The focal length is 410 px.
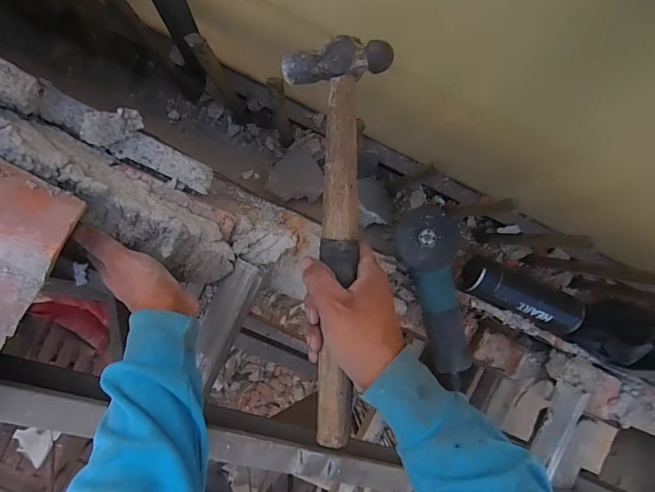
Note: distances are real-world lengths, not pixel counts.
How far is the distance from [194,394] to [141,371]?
45 millimetres

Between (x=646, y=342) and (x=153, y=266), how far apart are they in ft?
2.596

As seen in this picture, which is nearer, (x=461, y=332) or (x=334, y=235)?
(x=334, y=235)

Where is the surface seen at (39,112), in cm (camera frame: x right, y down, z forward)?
(-27.0, -12.5, 38.6)

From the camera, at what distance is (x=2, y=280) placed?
359mm

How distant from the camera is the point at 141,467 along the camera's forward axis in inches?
10.71

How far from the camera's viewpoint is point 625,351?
28.22 inches

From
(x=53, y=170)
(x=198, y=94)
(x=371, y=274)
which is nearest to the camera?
(x=371, y=274)

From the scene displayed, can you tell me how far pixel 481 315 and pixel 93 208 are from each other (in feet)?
2.155

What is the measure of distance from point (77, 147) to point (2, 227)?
0.114 m

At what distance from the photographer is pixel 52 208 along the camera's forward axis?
0.336 m

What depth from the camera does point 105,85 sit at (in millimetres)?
735

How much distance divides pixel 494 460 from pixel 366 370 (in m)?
0.100

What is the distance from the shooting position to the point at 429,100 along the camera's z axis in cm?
102.2

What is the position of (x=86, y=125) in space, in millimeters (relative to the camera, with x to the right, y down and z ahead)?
(-231, -116, 394)

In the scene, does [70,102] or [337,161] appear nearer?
[337,161]

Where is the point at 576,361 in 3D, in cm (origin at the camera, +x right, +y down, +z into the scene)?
(47.0, 21.8, 77.5)

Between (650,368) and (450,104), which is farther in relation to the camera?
(450,104)

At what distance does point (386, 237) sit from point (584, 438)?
31.66 inches

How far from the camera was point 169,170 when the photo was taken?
44.1 cm

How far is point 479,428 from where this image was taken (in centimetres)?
28.6

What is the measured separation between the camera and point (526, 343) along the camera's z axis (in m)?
0.861

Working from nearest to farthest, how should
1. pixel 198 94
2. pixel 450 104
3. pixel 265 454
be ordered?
pixel 265 454
pixel 198 94
pixel 450 104
